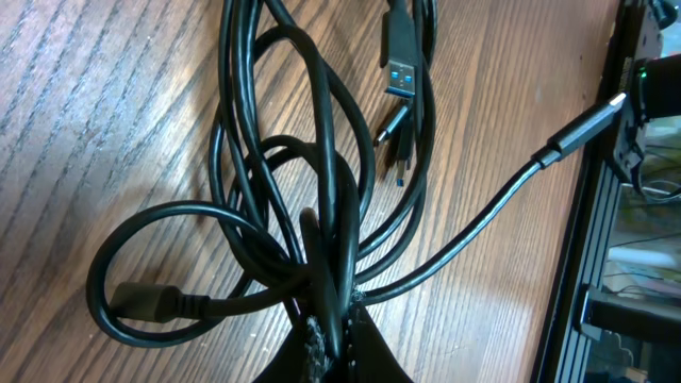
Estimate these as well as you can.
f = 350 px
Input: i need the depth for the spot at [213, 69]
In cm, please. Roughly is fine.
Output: 15
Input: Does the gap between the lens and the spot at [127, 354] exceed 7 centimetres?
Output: Yes
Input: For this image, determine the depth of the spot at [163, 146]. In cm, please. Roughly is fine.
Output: 14
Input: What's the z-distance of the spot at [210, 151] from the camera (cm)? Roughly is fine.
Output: 15
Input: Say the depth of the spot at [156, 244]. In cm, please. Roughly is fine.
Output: 14
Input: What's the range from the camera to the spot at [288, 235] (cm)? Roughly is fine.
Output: 15
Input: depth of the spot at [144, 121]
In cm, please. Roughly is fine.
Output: 14
